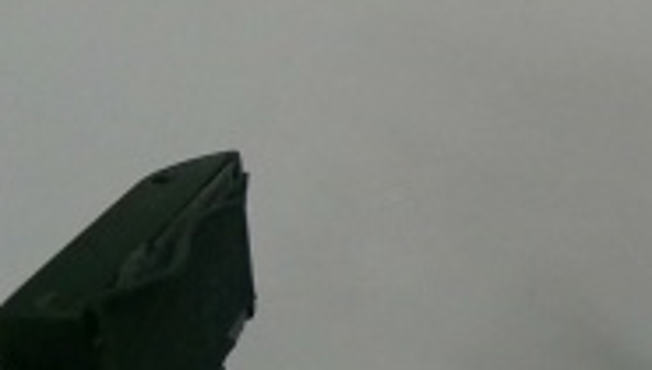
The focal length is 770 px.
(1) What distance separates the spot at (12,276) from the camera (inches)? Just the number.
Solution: 6.6
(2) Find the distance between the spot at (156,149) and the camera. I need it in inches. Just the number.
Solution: 7.0
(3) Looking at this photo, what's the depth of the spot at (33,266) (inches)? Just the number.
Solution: 6.6
